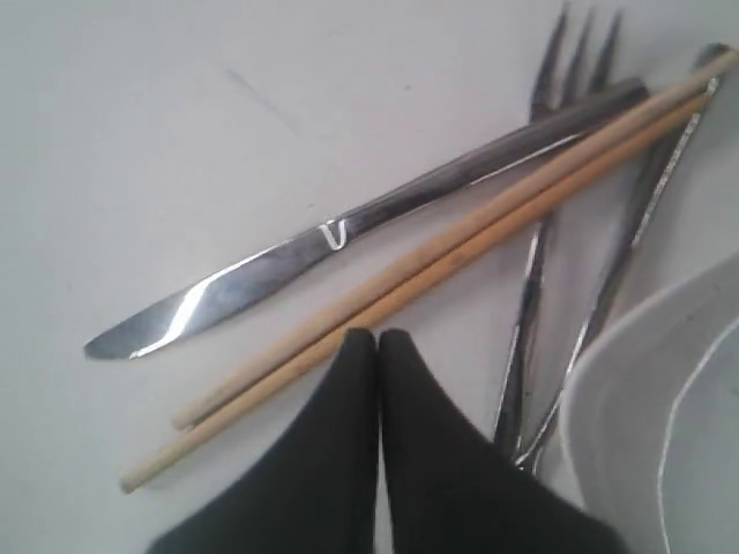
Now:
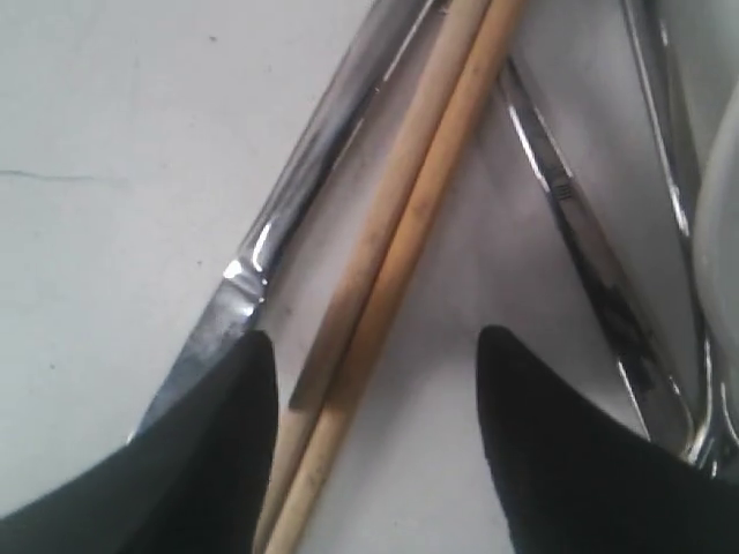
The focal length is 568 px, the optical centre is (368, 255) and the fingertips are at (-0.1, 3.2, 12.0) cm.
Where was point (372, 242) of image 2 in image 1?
[419, 259]
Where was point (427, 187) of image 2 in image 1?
[466, 251]
